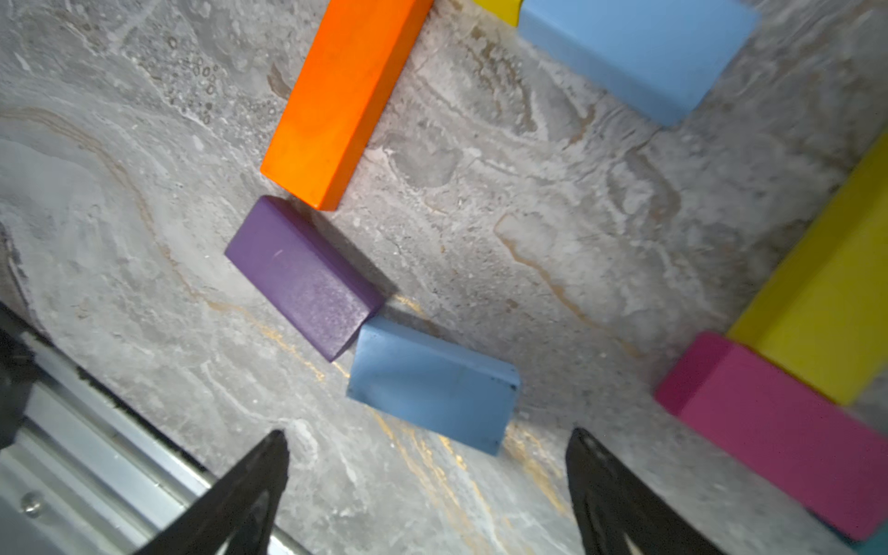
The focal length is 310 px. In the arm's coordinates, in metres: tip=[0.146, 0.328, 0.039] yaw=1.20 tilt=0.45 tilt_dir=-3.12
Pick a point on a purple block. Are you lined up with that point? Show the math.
Purple block: at (302, 276)
Where the gripper would land: (441, 418)
Error right in the image ~ -0.054 m
Error up in the image ~ 0.048 m
Image right, in the arm's axes = (cos(yaw), sin(yaw)) = (cos(1.20), sin(1.20)) = (0.362, 0.932)
Image up, in the arm's axes = (-sin(yaw), cos(yaw)) = (-0.932, 0.362)
Move = error right * image right + error up * image up = -0.054 * (0.362, 0.932) + 0.048 * (-0.932, 0.362) = (-0.064, -0.033) m
New position = tip + move = (0.146, 0.328) + (-0.064, -0.033) = (0.082, 0.295) m
Length of the move = sqrt((-0.064)**2 + (-0.033)**2) = 0.072 m
Lined up (within 0.02 m)? 0.072 >= 0.02, so no
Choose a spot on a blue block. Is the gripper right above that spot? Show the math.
Blue block: at (433, 384)
Where the gripper would land: (441, 418)
Error right in the image ~ -0.002 m
Error up in the image ~ 0.012 m
Image right, in the arm's axes = (cos(yaw), sin(yaw)) = (cos(1.20), sin(1.20)) = (0.362, 0.932)
Image up, in the arm's axes = (-sin(yaw), cos(yaw)) = (-0.932, 0.362)
Move = error right * image right + error up * image up = -0.002 * (0.362, 0.932) + 0.012 * (-0.932, 0.362) = (-0.012, 0.002) m
New position = tip + move = (0.146, 0.328) + (-0.012, 0.002) = (0.134, 0.330) m
Length of the move = sqrt((-0.012)**2 + 0.002**2) = 0.012 m
Lined up (within 0.02 m)? 0.012 < 0.02, so yes
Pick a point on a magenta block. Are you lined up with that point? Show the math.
Magenta block: at (779, 433)
Where the gripper would land: (441, 418)
Error right in the image ~ 0.104 m
Error up in the image ~ 0.007 m (as if seen from straight overhead; perspective puts the point's pixel below the landing spot)
Image right, in the arm's axes = (cos(yaw), sin(yaw)) = (cos(1.20), sin(1.20)) = (0.362, 0.932)
Image up, in the arm's axes = (-sin(yaw), cos(yaw)) = (-0.932, 0.362)
Move = error right * image right + error up * image up = 0.104 * (0.362, 0.932) + 0.007 * (-0.932, 0.362) = (0.031, 0.099) m
New position = tip + move = (0.146, 0.328) + (0.031, 0.099) = (0.177, 0.427) m
Length of the move = sqrt(0.031**2 + 0.099**2) = 0.104 m
Lined up (within 0.02 m)? 0.104 >= 0.02, so no
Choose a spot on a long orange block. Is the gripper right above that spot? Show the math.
Long orange block: at (343, 100)
Where the gripper would land: (441, 418)
Error right in the image ~ -0.035 m
Error up in the image ~ 0.107 m
Image right, in the arm's axes = (cos(yaw), sin(yaw)) = (cos(1.20), sin(1.20)) = (0.362, 0.932)
Image up, in the arm's axes = (-sin(yaw), cos(yaw)) = (-0.932, 0.362)
Move = error right * image right + error up * image up = -0.035 * (0.362, 0.932) + 0.107 * (-0.932, 0.362) = (-0.112, 0.006) m
New position = tip + move = (0.146, 0.328) + (-0.112, 0.006) = (0.034, 0.334) m
Length of the move = sqrt((-0.112)**2 + 0.006**2) = 0.112 m
Lined up (within 0.02 m)? 0.112 >= 0.02, so no
